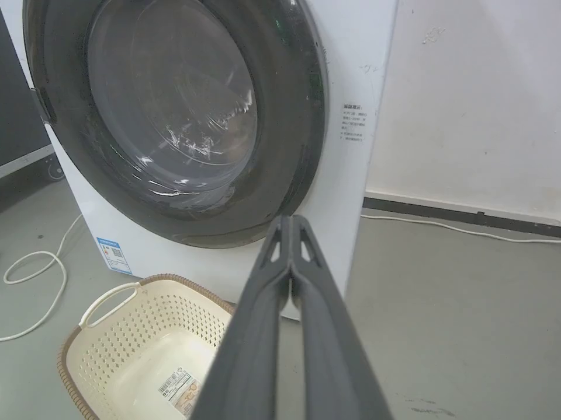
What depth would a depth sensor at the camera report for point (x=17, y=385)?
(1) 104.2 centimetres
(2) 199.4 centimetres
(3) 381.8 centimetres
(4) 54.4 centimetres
4
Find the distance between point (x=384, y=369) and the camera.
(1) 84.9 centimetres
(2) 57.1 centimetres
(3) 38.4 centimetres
2
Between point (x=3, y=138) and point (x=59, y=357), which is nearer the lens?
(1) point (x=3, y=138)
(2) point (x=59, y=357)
2
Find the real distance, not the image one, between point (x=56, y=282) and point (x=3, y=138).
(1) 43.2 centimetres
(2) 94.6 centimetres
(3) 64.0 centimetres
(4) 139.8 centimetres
3
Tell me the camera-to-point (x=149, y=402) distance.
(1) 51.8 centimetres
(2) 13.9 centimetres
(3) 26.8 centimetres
1
